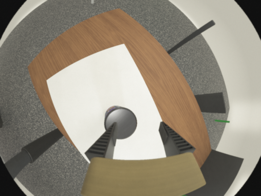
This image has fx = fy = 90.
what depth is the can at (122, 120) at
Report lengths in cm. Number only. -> 18.3
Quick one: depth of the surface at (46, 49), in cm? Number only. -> 21.5
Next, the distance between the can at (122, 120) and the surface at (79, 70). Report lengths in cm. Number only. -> 22.7
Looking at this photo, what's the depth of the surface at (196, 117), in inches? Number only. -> 15.9
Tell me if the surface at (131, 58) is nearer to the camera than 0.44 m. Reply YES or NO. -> YES
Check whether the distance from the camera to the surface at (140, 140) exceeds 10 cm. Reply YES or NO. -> YES
